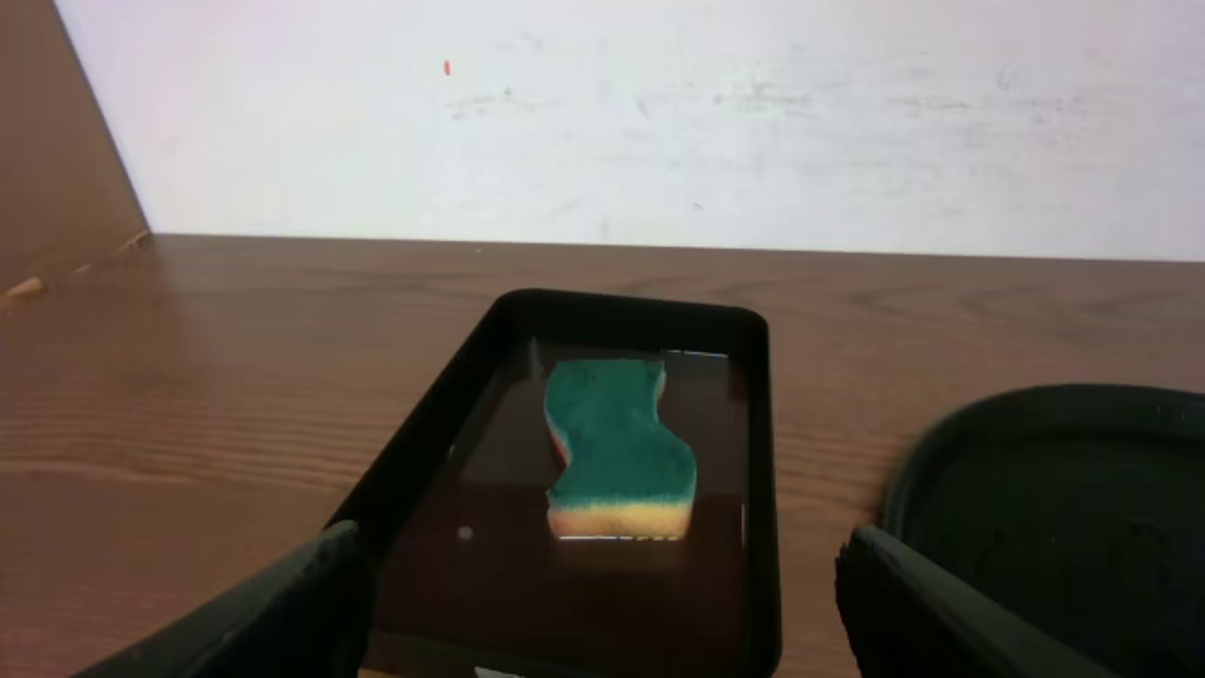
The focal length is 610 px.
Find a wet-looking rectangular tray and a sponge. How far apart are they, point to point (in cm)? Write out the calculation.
Wet-looking rectangular tray: at (516, 601), depth ≈ 27.1 cm
Sponge: at (622, 496), depth ≈ 28.6 cm
Difference across the image ≈ 6.4 cm
Depth difference = 28.6 - 27.1 = 1.5 cm
Total distance = √(difference across the image² + depth difference²) = √(6.4² + 1.5²) = 6.6 cm
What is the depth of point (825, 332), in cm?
47.0
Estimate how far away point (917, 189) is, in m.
0.56
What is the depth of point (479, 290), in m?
0.53
